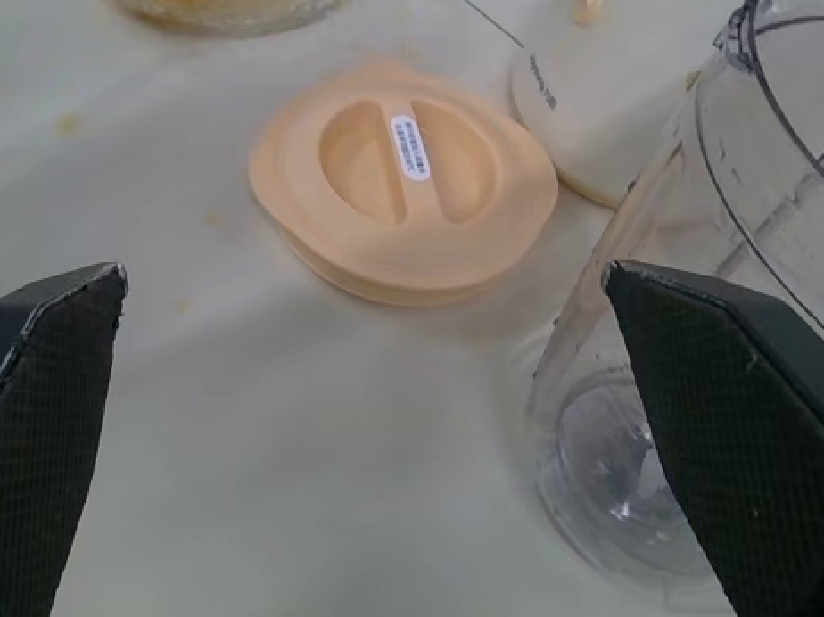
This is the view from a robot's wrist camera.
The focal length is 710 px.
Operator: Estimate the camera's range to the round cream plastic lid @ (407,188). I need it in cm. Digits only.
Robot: 30.3
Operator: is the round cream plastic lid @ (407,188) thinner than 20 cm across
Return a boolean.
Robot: true
